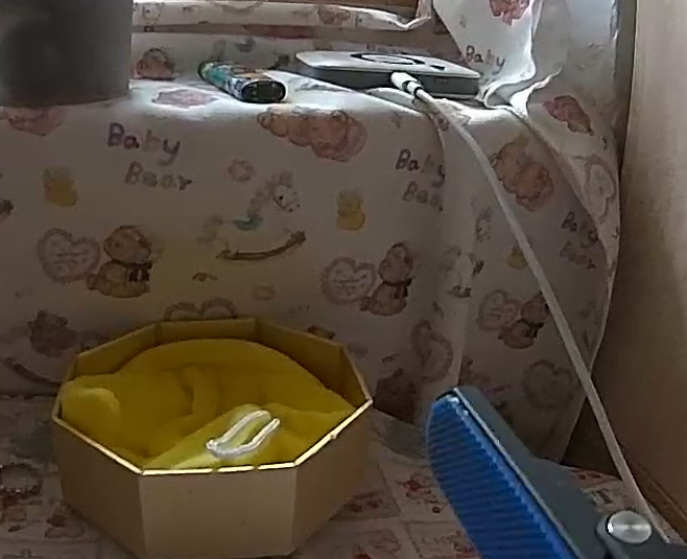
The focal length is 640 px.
Prompt: When you look at this photo, can you tell me which of the two, the gold octagonal box at (217, 503) or point (436, 109), is positioned farther away from the camera that took it?
Response: point (436, 109)

Prompt: Depth estimate for point (388, 302), please.
Response: roughly 32.1 cm

Prompt: Give the depth of point (93, 206) relative to the camera.
Response: roughly 25.4 cm

Prompt: For this image, is point (29, 418) less than 60 cm away from the camera?
Response: yep

Prompt: depth from camera for point (403, 481)
Response: roughly 27.9 cm

Prompt: 57 cm: is point (586, 190) farther than that from the camera?
Response: nope

Prompt: Looking at this photo, what's the depth of point (524, 265)?
Response: roughly 34.1 cm

